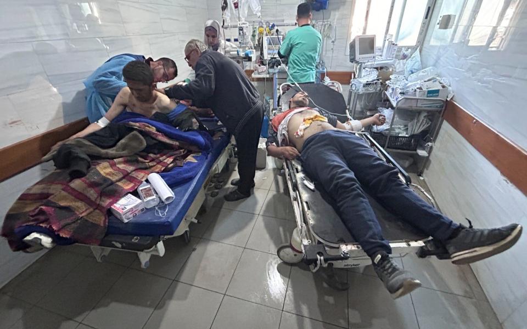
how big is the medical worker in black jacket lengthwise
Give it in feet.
4.3 ft.
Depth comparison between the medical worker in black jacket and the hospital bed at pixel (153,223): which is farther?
The medical worker in black jacket.
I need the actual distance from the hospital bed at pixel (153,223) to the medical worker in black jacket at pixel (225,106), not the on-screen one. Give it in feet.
3.5 ft.
